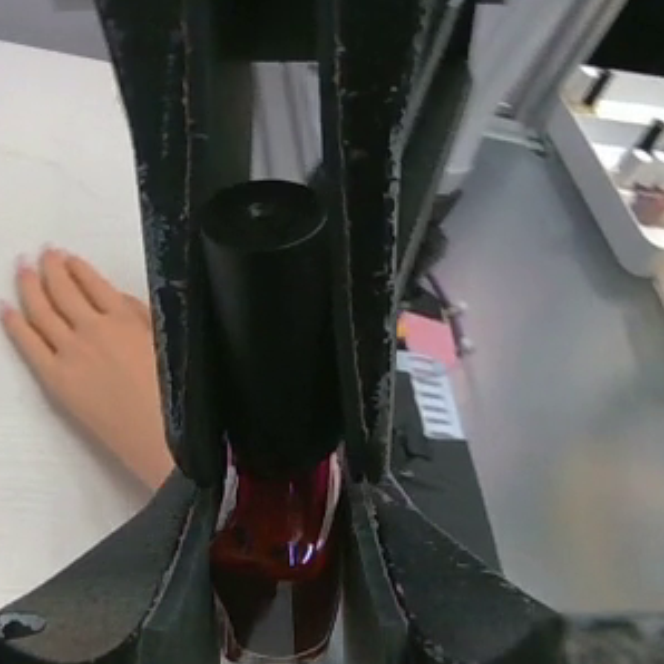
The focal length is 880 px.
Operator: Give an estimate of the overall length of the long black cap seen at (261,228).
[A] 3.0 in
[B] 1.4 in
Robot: B
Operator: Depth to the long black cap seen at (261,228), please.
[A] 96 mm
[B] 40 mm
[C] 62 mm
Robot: A
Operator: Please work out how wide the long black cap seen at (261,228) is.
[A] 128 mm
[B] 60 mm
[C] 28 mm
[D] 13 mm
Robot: D
